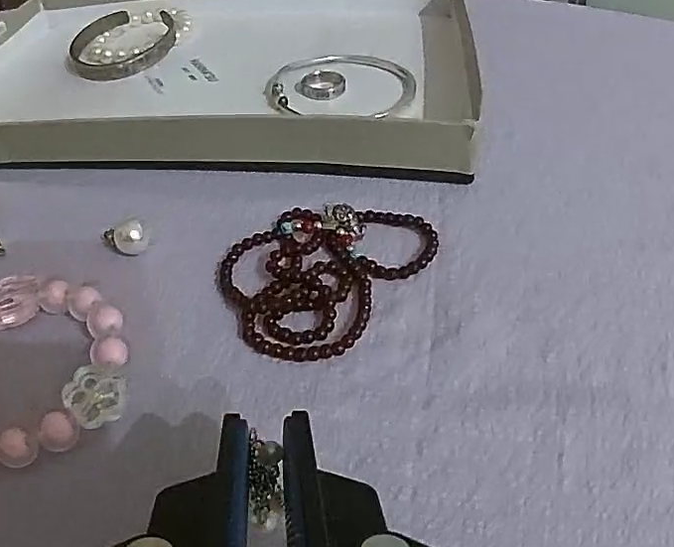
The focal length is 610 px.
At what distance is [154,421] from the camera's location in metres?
0.166

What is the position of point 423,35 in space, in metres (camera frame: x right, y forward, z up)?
(0.053, 0.341, 0.140)

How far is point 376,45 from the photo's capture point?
13.06 inches

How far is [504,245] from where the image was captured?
0.214m

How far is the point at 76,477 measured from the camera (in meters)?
0.152

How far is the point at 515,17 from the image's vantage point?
14.52 inches

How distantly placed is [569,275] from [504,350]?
4.3 centimetres

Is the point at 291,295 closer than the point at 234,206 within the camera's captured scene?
Yes

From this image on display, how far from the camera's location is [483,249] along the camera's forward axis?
213 millimetres

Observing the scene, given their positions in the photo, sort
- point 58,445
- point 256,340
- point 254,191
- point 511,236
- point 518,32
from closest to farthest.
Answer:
1. point 58,445
2. point 256,340
3. point 511,236
4. point 254,191
5. point 518,32

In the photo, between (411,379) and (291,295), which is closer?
(411,379)

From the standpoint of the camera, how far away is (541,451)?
0.157 metres

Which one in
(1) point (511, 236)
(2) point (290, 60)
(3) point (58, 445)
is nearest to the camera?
(3) point (58, 445)

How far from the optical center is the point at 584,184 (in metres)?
0.239

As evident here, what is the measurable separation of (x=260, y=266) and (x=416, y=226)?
0.189ft

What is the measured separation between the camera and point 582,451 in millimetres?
156

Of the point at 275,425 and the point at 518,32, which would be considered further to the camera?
the point at 518,32

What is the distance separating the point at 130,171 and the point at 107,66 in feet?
0.335

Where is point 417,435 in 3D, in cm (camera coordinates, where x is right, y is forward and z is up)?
(2.2, 16.2, -4.4)

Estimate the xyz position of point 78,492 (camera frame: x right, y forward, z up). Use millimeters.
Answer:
(-69, 149, -60)

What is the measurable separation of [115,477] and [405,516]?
0.256ft

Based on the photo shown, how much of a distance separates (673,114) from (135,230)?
0.890 ft

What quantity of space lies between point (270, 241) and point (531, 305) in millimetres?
93
